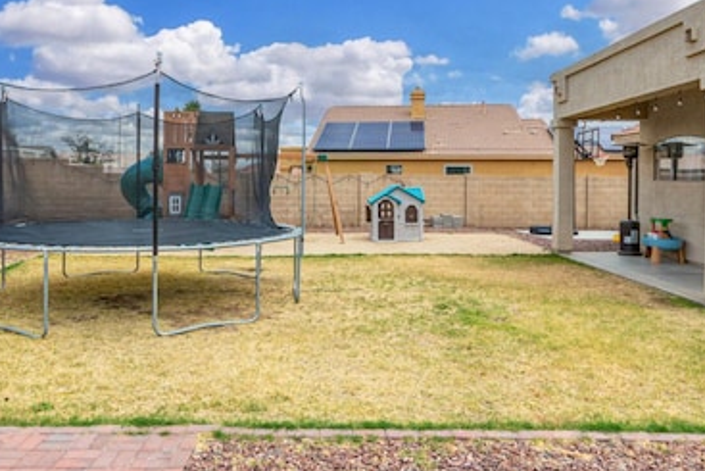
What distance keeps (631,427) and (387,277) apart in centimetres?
551

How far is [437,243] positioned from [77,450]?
11.2m

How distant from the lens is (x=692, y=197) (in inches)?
399

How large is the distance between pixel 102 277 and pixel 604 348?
6.50 m

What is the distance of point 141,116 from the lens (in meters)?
6.85

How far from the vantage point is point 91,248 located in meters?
5.34

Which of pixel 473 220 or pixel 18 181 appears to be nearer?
pixel 18 181

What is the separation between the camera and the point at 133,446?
10.3 ft

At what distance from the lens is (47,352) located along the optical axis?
4.98 m

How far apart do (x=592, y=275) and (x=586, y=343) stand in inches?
160

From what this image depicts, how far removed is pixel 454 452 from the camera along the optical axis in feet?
10.3

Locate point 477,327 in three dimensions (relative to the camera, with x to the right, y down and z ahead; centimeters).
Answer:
(112, 82, 590)

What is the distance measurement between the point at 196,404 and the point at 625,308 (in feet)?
15.8

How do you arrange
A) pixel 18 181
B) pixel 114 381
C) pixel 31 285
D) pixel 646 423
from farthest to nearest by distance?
pixel 31 285, pixel 18 181, pixel 114 381, pixel 646 423

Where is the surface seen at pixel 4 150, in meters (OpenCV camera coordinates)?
(-3.71, -0.91, 6.64)

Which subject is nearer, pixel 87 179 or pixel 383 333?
pixel 383 333

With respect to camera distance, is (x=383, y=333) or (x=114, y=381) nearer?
(x=114, y=381)

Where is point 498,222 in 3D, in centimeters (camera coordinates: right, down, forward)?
(394, -40, 1751)

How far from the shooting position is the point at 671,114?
10.5 meters

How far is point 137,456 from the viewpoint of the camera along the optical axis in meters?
3.03

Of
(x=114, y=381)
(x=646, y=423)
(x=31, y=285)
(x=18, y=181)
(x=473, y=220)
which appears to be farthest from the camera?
(x=473, y=220)

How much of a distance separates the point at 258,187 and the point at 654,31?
520 centimetres

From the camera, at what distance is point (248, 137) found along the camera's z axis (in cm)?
699
